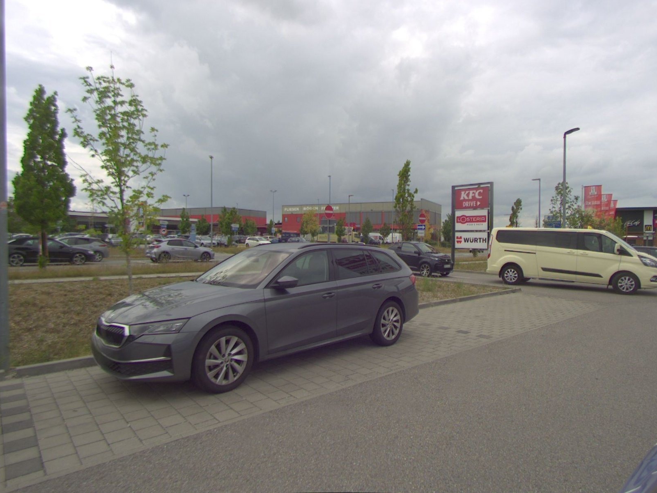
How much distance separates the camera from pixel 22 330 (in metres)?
10.1

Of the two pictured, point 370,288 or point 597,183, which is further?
point 597,183

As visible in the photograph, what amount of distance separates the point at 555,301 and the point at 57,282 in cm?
1393

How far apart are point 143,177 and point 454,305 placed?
779 centimetres

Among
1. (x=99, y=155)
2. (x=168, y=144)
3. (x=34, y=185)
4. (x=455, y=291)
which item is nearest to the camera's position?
(x=99, y=155)

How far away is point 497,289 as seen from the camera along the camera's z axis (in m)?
11.5

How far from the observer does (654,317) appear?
805 cm

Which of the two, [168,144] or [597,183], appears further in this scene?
[597,183]

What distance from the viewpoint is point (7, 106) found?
495cm

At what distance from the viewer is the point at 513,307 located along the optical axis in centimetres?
933

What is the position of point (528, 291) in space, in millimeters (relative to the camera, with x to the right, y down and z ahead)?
(6016, 1292, 12027)

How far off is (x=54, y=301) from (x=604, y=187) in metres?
36.8

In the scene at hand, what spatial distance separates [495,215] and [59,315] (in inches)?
737

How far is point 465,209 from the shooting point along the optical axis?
22034 mm

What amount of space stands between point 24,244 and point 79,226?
14.4 meters

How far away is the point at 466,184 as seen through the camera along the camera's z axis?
21953mm

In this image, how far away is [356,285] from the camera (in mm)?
5385

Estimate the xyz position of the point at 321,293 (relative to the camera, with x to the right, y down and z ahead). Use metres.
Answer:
(-0.08, 0.56, 4.96)

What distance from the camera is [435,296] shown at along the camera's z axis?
434 inches

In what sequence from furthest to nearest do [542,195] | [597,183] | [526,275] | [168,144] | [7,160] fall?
[542,195]
[597,183]
[526,275]
[168,144]
[7,160]

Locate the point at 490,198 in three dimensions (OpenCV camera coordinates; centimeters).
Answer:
(849, -242, 2099)

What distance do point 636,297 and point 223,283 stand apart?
38.6 ft

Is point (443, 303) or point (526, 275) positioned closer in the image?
point (443, 303)
